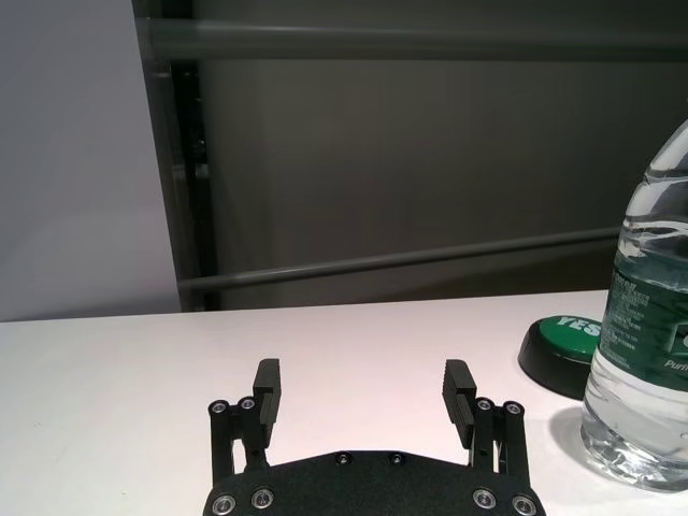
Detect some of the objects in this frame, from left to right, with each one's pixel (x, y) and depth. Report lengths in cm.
- green and black button: [557, 352], 32.2 cm
- clear plastic water bottle: [634, 427], 23.5 cm

